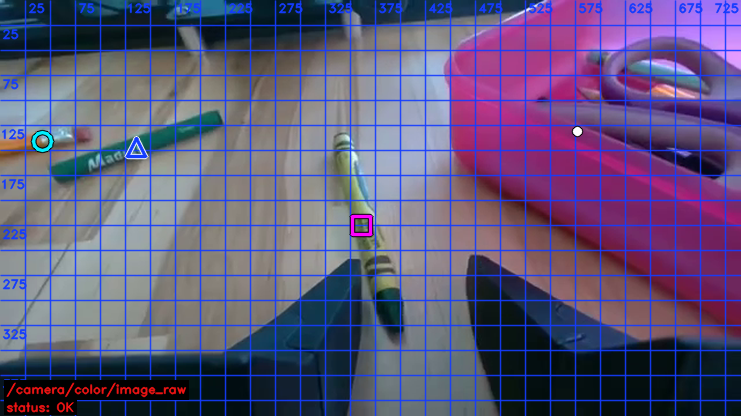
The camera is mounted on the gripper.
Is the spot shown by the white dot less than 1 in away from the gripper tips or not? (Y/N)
N
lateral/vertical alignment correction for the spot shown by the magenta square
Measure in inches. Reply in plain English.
To line the gripper up with the spot shown by the magenta square, it should move 0.6 in to the left and 0.3 in up.
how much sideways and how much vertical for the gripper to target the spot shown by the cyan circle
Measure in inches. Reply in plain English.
Aiming the tool tip at the spot shown by the cyan circle without moving forward requires 6.8 in to the left and 0.9 in up.
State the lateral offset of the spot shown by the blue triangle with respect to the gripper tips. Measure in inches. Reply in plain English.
I need to move sideways to line up with the spot shown by the blue triangle, and the move is 4.7 in to the left.
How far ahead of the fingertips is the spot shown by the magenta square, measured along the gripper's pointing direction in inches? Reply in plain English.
Along the tool axis, the spot shown by the magenta square sits beyond the tool tip by 0.8 in.
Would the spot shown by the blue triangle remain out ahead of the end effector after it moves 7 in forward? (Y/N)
N
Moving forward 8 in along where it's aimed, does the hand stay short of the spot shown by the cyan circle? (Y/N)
N
